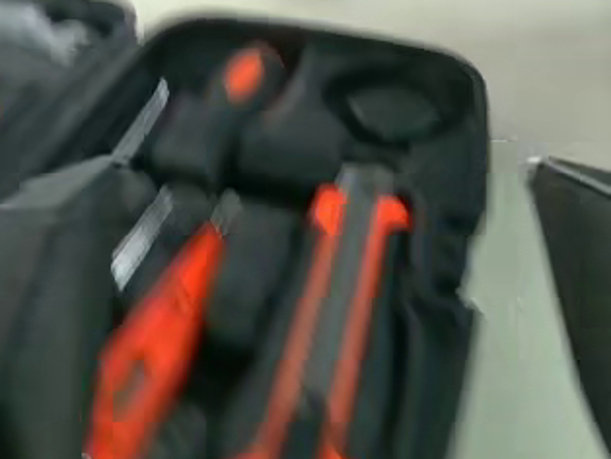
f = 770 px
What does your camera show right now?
A blurry view of an open black case with red-orange and black hand tools set in its moulded slots, resting on a pale surface.
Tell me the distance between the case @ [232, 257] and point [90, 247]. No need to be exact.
14 centimetres.
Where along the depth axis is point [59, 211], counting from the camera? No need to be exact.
8 centimetres.
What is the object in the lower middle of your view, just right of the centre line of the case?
It looks like a hand tool with two long red-orange and black handles, probably pliers.
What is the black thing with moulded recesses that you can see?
It is the inside of an open tool case.
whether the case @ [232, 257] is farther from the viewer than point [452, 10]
No.
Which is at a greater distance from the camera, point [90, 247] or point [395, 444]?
Point [395, 444].
